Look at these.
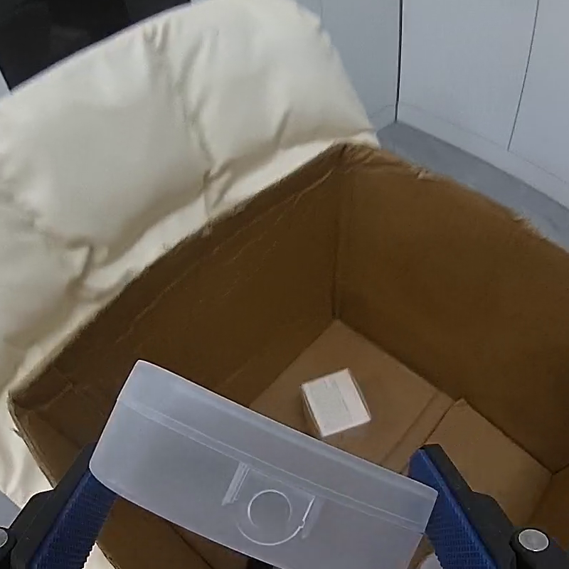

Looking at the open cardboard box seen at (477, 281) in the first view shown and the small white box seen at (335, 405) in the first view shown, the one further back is the small white box.
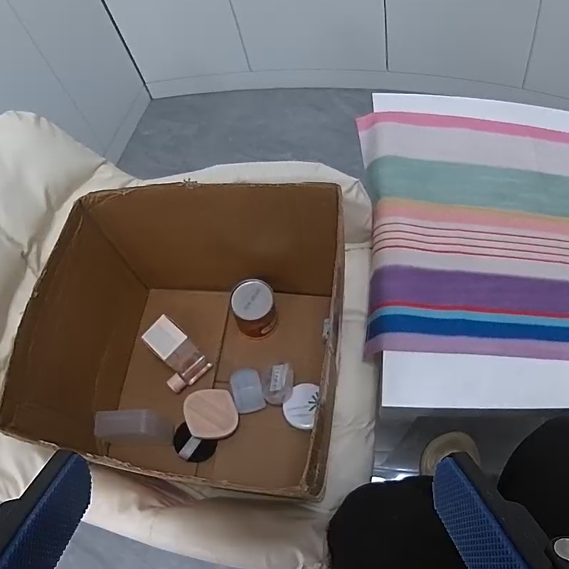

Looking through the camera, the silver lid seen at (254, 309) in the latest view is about 20.1 inches away.
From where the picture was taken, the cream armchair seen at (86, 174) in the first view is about 11.9 inches away.
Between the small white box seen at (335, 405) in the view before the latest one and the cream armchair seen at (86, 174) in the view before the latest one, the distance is 10.5 inches.
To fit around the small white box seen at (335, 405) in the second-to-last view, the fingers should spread 1.8 inches.
